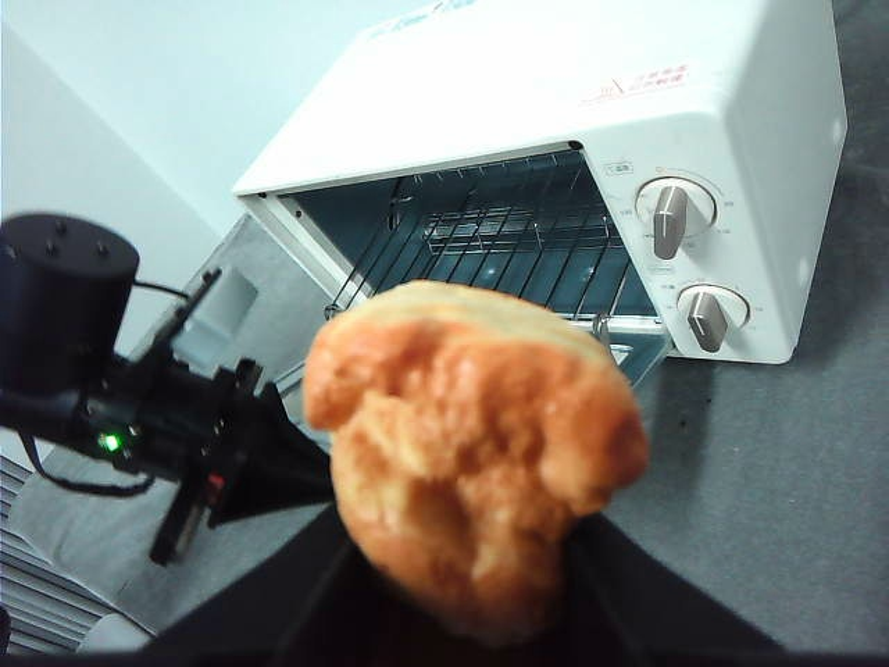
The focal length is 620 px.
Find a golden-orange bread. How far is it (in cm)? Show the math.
Location: (466, 452)
Opposite edges: (311, 350), (576, 518)
Apparent size = √((576 - 311)² + (518 - 350)²) = 314 px
Real size ≈ 4.3 cm
Depth = focal length · real size / apparent size = 620 · 4.3 / 314 = 8.5 cm
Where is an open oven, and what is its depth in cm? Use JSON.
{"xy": [625, 97], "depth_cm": 28.0}
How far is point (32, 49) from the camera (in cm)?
120.1
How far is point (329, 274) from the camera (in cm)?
54.7
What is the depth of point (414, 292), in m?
0.10
